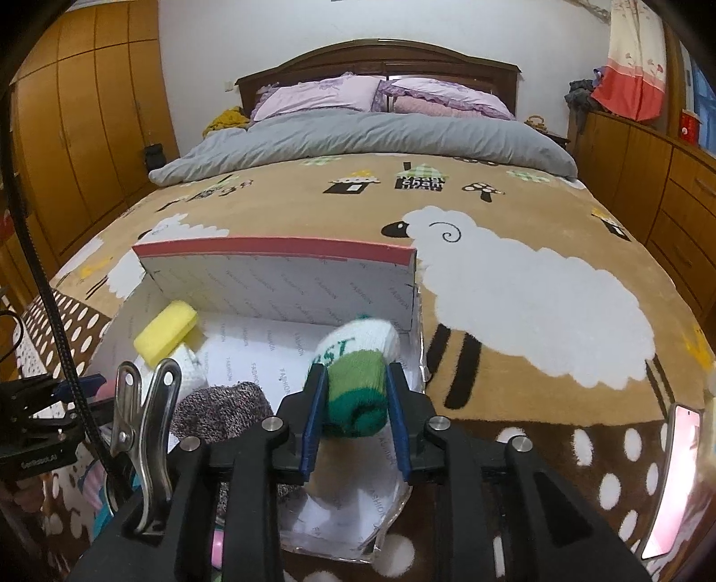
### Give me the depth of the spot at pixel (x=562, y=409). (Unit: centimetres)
15.3 centimetres.

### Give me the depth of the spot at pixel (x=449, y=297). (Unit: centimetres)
24.8 centimetres.

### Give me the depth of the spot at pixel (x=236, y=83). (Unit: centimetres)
155.1 centimetres.

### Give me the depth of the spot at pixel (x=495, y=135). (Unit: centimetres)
64.9 centimetres.

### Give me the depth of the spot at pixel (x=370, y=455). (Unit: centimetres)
15.1 centimetres.

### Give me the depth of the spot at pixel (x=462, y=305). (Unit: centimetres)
23.9 centimetres.

